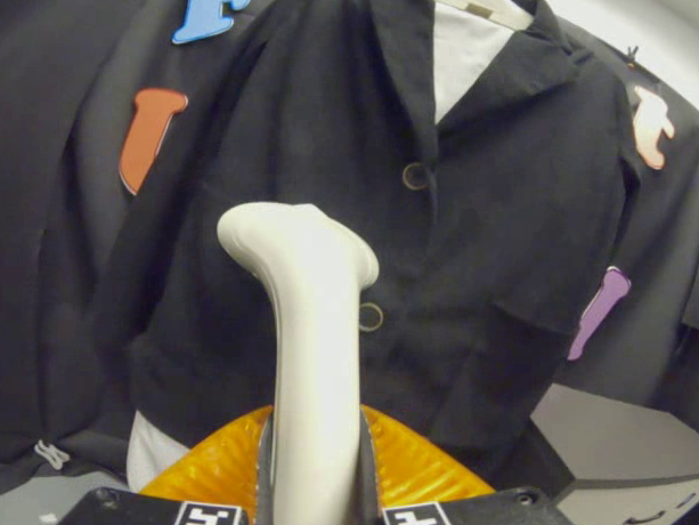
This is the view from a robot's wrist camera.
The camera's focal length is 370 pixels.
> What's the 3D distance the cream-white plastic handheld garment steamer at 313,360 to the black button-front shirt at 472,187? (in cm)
20.3 cm
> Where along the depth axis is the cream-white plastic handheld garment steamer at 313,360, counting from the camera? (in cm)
12.2 cm
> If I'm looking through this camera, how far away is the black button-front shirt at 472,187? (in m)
0.263 m
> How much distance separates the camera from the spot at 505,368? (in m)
0.260 m
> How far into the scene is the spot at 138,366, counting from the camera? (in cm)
25.8 cm
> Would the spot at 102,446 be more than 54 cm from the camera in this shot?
Yes
